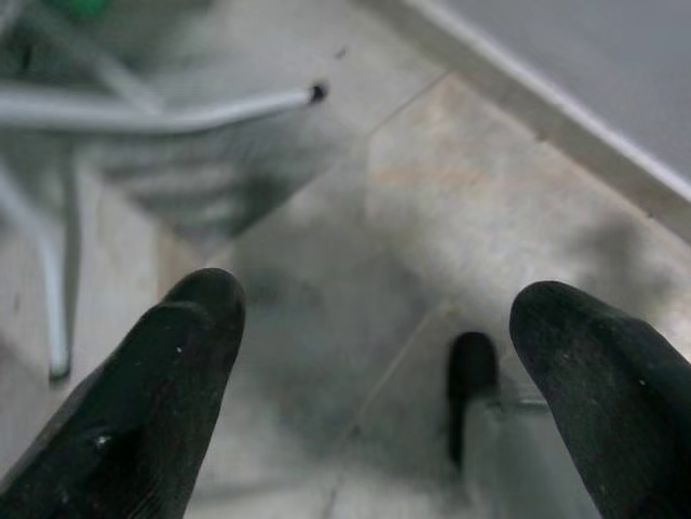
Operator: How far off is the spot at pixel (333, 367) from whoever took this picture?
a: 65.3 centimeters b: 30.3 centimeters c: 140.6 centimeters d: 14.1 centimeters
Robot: a
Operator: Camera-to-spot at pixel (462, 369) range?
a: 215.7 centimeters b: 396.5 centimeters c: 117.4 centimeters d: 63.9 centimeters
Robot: d
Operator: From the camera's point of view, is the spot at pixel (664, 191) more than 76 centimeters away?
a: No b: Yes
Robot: a
